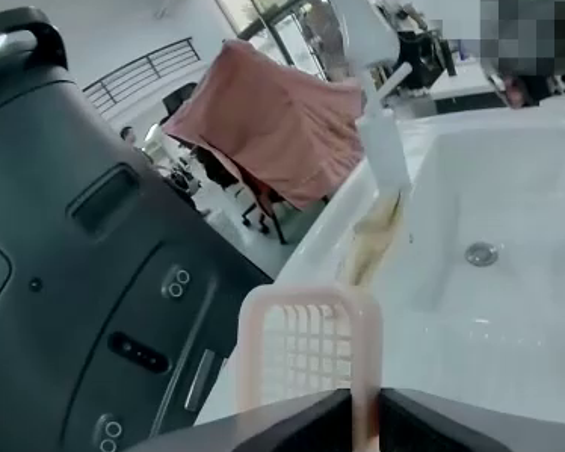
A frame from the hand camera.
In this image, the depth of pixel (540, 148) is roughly twenty-six centimetres.
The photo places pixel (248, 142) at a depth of eighty-seven centimetres.
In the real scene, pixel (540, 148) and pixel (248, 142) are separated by eighty-six centimetres, point to point.
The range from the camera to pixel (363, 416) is seven centimetres.
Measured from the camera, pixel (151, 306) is thirty-one centimetres away.
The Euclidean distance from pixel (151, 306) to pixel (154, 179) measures twenty centimetres.
